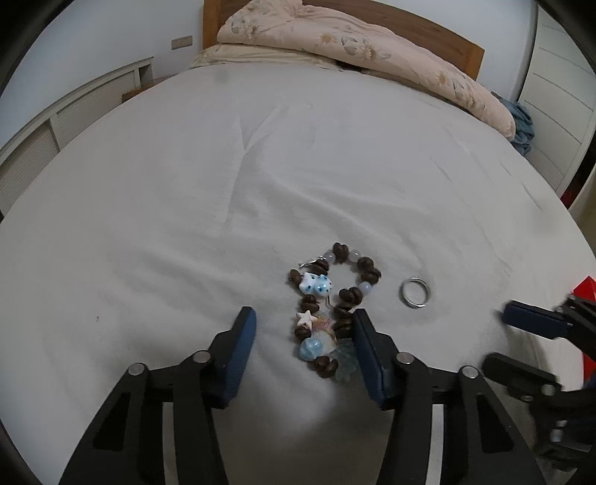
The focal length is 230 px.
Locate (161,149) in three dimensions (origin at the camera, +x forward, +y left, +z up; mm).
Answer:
(212, 168, 123)

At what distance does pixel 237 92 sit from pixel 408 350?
1.656 feet

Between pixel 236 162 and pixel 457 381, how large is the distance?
22.7cm

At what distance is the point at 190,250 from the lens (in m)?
0.134

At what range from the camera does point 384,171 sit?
21.7 centimetres

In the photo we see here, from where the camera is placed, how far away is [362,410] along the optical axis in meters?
0.089

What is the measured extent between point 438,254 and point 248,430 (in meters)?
0.169

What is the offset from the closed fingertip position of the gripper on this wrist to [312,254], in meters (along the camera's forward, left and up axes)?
(0.011, -0.006, 0.034)

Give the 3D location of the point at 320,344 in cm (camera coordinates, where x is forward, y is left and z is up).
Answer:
(10.5, -0.8, -4.4)

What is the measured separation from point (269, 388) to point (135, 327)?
81mm

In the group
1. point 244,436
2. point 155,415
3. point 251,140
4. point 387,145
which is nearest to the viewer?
point 155,415

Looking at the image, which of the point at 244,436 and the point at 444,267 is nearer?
the point at 244,436

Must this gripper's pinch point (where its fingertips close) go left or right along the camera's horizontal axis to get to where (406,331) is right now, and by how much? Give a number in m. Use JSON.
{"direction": "right", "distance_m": 0.059}

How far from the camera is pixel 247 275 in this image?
0.128m

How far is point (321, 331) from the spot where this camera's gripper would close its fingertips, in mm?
22

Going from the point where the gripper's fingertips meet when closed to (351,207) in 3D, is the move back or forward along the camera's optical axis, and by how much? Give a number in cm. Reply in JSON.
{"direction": "forward", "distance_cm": 4.3}

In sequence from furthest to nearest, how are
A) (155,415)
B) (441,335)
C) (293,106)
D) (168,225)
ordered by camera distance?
(293,106) > (168,225) > (441,335) > (155,415)

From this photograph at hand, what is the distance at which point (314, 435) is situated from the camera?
80mm

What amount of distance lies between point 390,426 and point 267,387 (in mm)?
64

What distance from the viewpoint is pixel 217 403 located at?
6.1 centimetres

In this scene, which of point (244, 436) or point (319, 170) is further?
point (319, 170)

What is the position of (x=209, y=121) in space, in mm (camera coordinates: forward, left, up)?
(267, 133, 188)

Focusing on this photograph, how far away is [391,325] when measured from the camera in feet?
0.387

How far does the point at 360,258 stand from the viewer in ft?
0.468

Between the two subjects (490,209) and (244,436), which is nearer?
(244,436)

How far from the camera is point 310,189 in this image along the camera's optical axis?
0.594 feet

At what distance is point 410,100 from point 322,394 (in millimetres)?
782
